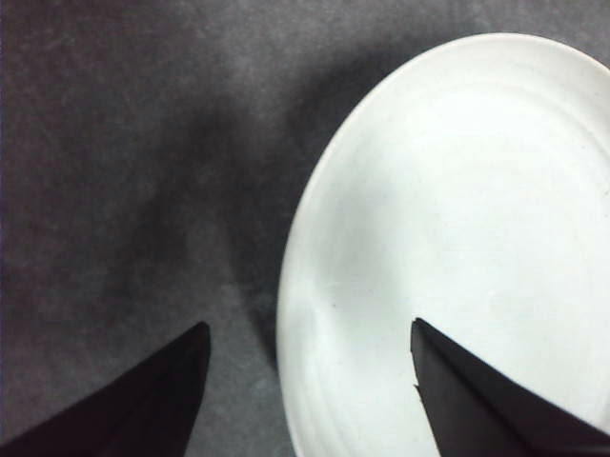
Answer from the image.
What's the camera depth reading for the point at <375, 277>? Roughly is fine. Answer in a sentence. -> The camera is 7 inches from the point at <375, 277>.
The point at <103, 119> closer than 3.3 inches to the lens? (yes/no) -> no
Estimate depth: the point at <255, 164>. Roughly is fine. Tell me briefly. -> Estimated at 6 inches.
Would you say the point at <318, 395> sits under 11 inches away from the camera? (yes/no) -> yes
Say the depth of the point at <65, 387>. Roughly is fine. Tell me briefly. -> Maybe 6 inches.
Tell me the distance from the camera to the point at <299, 351>. Roughly is fine. Tell me briefly. -> Close to 6 inches.
Range to the point at <206, 401>? Roughly is fine. Answer in a sentence. -> The point at <206, 401> sits about 6 inches away.
What's the spatial distance between the point at <65, 387> and the point at <206, 401>? Roughly is fine. Tell me briefly. -> Around 2 inches.
